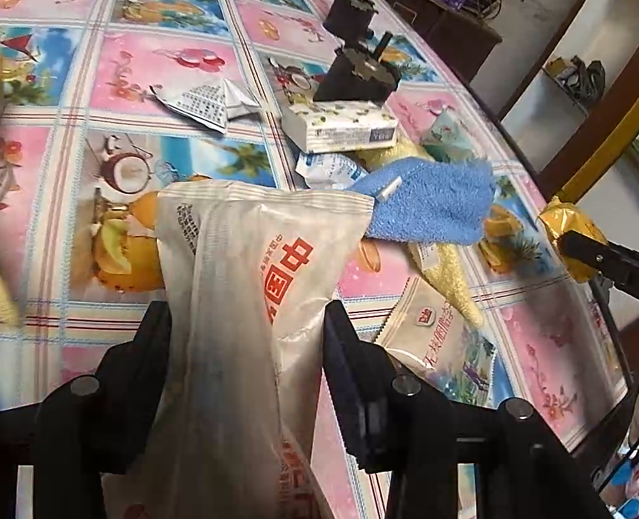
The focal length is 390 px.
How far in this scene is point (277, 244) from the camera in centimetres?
10.8

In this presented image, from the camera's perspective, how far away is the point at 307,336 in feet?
0.372

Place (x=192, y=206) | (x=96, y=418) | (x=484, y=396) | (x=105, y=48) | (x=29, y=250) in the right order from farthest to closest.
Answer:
(x=105, y=48) → (x=484, y=396) → (x=29, y=250) → (x=192, y=206) → (x=96, y=418)

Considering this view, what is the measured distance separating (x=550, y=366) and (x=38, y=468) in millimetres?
342

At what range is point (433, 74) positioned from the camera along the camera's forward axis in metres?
0.484

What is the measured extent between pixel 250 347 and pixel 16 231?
0.146 meters

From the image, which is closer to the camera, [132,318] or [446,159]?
[132,318]

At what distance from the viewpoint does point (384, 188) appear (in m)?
0.245

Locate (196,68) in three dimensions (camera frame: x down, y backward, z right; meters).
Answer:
(-0.159, -0.288, -0.099)

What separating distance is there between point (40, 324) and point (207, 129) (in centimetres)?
17.2

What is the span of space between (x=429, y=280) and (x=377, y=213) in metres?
0.060

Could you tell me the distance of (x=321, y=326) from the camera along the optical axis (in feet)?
0.377

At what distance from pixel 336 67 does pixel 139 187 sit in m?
0.190

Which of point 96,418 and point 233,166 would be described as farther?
point 233,166

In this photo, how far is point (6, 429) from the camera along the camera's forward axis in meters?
0.057

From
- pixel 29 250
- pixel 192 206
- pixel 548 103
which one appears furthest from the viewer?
pixel 548 103

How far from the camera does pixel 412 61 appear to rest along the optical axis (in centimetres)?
49.1

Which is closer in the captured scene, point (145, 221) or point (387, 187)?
point (145, 221)

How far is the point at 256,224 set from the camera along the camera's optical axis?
108mm

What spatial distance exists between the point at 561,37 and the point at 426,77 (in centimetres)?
101.1

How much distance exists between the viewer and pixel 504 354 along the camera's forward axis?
265 mm

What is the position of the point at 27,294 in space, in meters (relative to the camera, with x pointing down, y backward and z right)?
(0.020, -0.142, -0.130)

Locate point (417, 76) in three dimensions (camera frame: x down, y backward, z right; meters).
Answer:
(-0.235, -0.472, 0.139)
